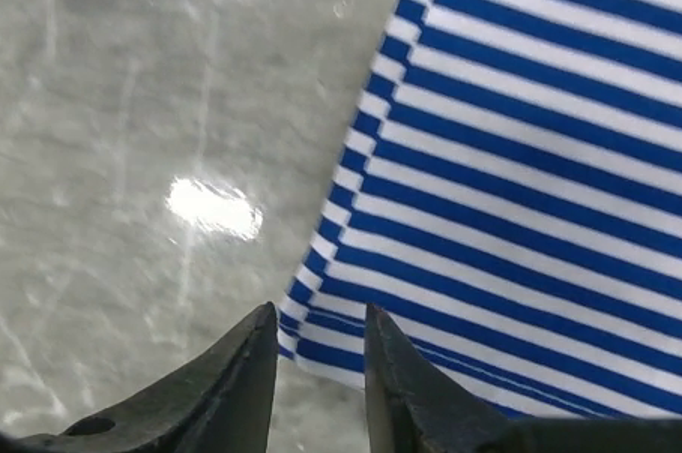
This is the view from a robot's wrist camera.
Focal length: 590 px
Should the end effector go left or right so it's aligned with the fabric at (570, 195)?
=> For the fabric, it's right.
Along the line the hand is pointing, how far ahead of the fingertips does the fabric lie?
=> Close to 2.4 cm.
